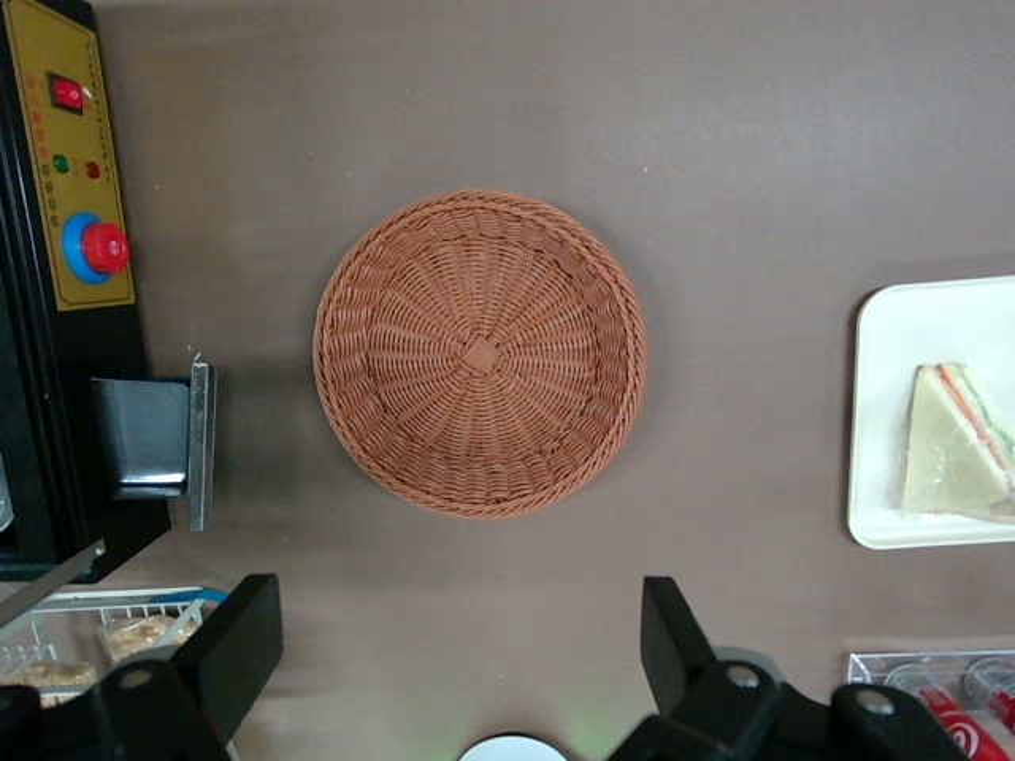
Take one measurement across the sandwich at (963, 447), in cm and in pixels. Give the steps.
Physical size: about 14.0 cm
Edge pixels: (956, 516), (971, 376)
Size in pixels = sqrt((971 - 956)^2 + (516 - 376)^2) = 141 px
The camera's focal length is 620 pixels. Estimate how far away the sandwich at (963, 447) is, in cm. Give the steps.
Depth = focal length * physical size / size in pixels = 620 * 14.0 / 141 = 61.6 cm
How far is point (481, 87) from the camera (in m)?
0.54
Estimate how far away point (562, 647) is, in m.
0.67
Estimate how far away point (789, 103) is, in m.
0.53
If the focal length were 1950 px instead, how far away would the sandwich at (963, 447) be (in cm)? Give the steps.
Depth = focal length * physical size / size in pixels = 1950 * 14.0 / 141 = 193.6 cm
